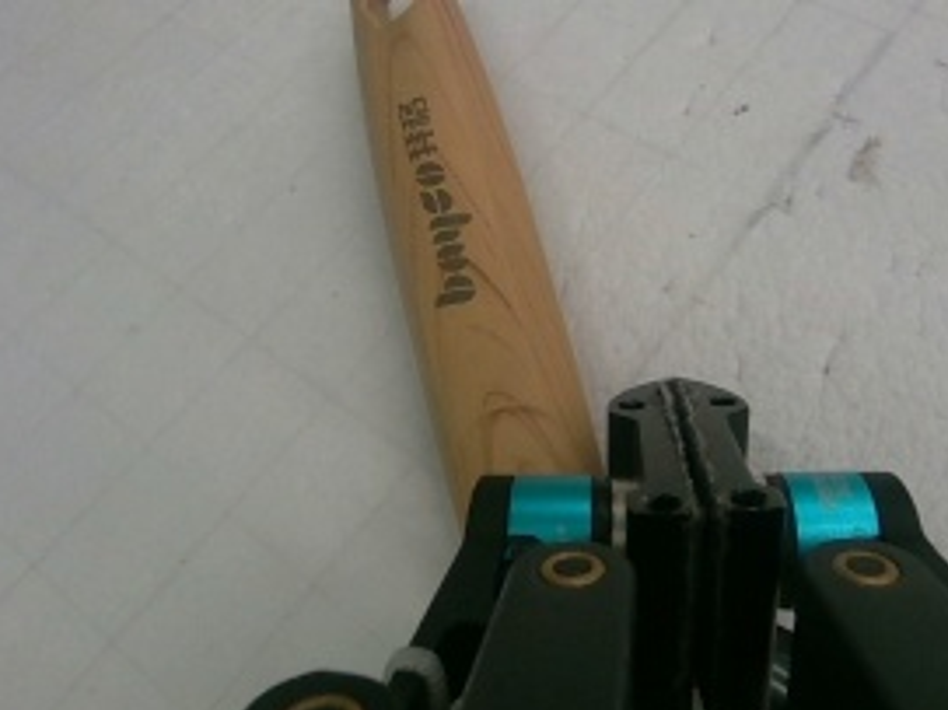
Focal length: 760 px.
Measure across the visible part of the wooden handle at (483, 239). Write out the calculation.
True span ≈ 2.3 cm
Endpoints: (395, 262), (534, 226)
Span in pixels = √((534 - 395)² + (262 - 226)²) = 144 px
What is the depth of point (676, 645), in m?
0.07
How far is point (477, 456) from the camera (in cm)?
9.5
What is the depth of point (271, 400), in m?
0.12
